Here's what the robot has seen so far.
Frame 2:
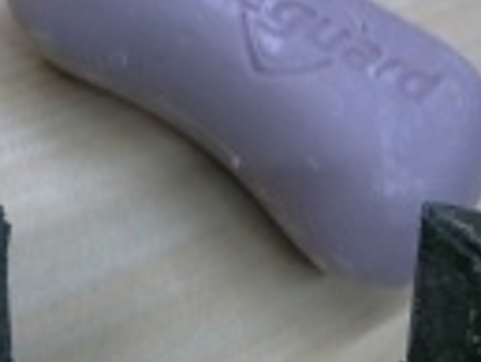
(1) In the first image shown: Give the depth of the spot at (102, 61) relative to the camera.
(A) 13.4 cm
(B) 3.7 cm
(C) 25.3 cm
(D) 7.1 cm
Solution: A
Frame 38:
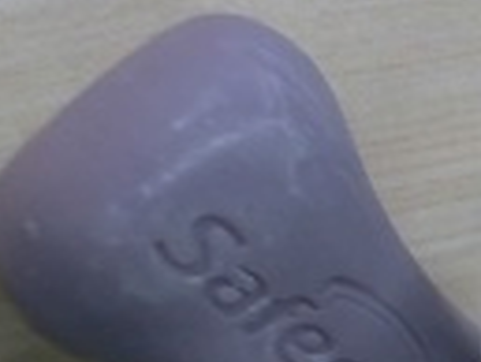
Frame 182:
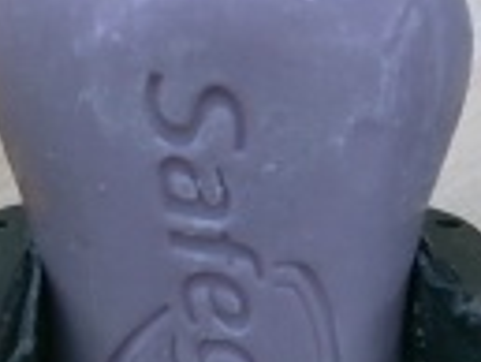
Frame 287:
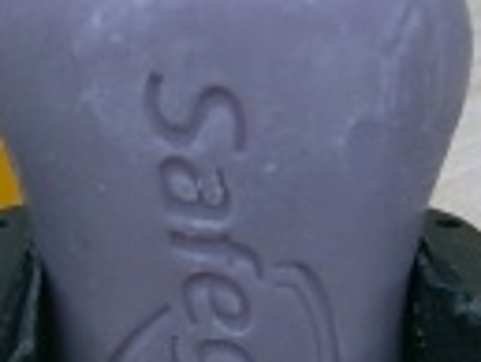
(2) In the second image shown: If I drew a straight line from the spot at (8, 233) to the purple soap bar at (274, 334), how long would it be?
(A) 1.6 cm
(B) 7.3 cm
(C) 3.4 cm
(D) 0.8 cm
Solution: C
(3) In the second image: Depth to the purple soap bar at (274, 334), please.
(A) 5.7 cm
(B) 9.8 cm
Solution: B
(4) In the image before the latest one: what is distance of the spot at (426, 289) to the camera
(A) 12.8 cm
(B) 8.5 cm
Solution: B
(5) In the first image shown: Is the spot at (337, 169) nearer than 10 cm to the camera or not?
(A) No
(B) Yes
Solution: A
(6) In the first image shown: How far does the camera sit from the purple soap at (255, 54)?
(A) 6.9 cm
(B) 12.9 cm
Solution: B
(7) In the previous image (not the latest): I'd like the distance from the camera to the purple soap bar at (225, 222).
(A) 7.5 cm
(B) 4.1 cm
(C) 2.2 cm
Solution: A
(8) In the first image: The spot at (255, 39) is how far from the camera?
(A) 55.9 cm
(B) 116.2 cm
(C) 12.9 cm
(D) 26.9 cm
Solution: C
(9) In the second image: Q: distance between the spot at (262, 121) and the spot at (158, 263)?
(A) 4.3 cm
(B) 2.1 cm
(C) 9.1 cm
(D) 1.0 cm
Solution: B
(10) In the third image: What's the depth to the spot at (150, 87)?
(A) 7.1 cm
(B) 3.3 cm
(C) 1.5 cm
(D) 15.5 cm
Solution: A
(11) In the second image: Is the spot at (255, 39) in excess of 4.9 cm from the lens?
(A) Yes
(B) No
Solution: A
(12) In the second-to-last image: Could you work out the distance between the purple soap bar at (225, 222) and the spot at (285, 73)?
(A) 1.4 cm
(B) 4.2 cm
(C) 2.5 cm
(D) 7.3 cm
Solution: A
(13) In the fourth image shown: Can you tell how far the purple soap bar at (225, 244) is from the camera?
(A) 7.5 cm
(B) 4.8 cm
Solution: A
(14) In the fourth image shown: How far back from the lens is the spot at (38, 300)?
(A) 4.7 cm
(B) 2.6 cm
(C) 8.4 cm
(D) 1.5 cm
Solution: C
